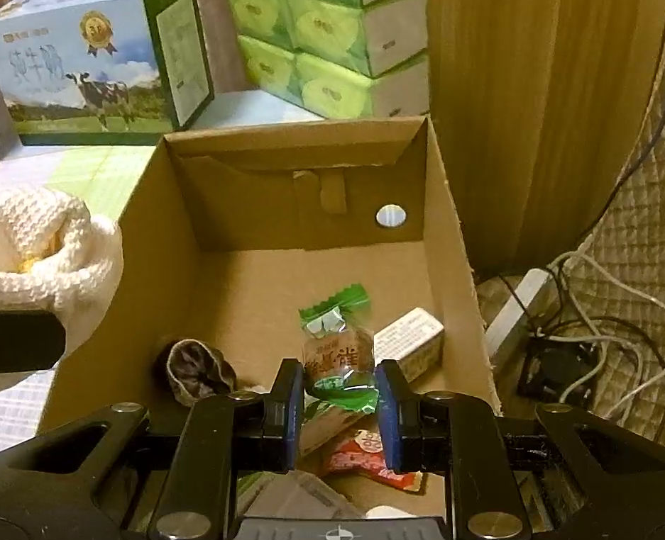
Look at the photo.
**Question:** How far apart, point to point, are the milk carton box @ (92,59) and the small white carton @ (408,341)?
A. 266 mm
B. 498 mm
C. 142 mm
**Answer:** B

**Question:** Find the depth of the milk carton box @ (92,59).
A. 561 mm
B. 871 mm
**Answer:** A

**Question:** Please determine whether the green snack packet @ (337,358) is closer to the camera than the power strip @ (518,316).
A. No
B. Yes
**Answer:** B

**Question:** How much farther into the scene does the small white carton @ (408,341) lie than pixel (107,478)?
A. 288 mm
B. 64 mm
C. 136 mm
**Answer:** A

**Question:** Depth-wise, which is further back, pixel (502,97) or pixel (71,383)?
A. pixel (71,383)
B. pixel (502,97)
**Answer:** B

